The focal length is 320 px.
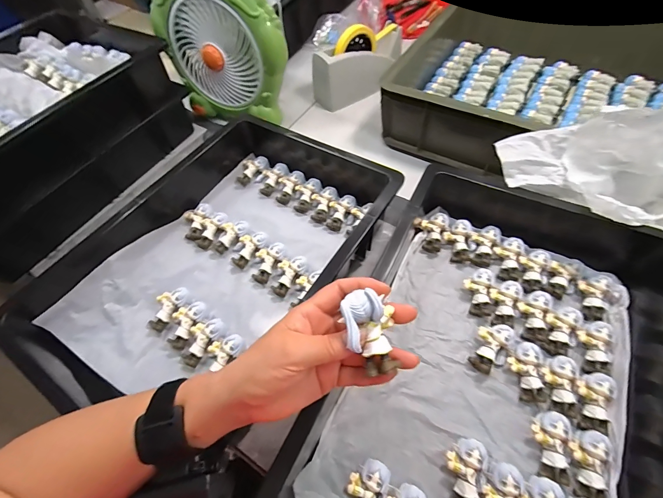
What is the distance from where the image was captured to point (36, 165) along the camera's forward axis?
480 mm

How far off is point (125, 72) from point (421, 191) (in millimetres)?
476

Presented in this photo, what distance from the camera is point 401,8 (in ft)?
2.82

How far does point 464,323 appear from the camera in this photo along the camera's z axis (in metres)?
0.42

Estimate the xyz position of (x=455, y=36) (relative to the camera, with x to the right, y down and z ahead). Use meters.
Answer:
(0.281, -0.480, 0.728)

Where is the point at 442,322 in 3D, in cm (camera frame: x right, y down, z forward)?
(14.5, 9.6, 42.0)

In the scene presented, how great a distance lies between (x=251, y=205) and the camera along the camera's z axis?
1.795ft

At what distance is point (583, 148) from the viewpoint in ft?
1.31

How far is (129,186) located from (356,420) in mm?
584

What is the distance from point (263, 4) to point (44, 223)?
0.49 meters

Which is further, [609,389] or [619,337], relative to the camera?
[619,337]

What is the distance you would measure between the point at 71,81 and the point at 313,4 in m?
0.56

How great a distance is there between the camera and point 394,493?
32.3 centimetres

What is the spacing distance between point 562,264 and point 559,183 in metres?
0.11

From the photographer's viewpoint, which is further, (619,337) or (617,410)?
(619,337)

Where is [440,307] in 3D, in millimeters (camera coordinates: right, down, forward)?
(146, 79, 430)

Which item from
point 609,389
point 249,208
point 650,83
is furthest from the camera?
point 650,83

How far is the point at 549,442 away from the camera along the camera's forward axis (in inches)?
12.86

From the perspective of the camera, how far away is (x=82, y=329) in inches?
16.87

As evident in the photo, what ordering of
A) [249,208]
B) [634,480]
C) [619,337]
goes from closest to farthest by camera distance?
[634,480] < [619,337] < [249,208]

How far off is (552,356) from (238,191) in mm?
522

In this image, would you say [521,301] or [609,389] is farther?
[521,301]

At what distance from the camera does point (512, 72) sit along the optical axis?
654mm
